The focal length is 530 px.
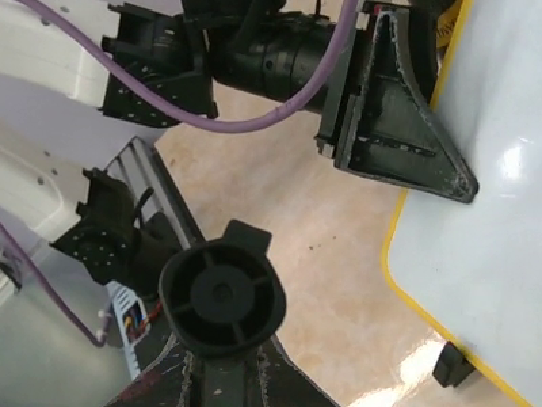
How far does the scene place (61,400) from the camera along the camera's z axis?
60.4 centimetres

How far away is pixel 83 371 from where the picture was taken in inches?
23.91

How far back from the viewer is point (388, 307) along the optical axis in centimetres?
41.5

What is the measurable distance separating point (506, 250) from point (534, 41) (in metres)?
0.12

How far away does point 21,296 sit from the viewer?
2.646 ft

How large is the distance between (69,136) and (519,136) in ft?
2.16

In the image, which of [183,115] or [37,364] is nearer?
[183,115]

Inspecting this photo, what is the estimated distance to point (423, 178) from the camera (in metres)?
0.34

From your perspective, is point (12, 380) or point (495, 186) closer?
point (495, 186)

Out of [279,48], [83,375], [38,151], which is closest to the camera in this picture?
[279,48]

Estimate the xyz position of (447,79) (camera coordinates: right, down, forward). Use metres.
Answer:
(0.108, -0.075, 0.339)

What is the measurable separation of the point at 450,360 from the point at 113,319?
1.382 ft

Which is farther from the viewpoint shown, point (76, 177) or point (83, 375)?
point (83, 375)

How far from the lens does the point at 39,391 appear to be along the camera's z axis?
0.64 meters

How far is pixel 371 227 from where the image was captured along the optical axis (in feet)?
1.53

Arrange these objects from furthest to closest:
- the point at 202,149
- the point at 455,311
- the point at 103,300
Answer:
1. the point at 202,149
2. the point at 103,300
3. the point at 455,311

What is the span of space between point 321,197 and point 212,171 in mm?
188

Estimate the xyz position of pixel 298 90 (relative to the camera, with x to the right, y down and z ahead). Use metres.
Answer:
(0.018, -0.076, 0.370)

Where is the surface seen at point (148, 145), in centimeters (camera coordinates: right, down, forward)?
(-19.1, -8.9, 82.9)

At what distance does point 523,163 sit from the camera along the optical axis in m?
0.31

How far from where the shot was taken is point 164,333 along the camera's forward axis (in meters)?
0.55

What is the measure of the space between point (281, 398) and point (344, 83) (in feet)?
0.93

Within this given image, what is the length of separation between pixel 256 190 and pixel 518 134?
32.0cm
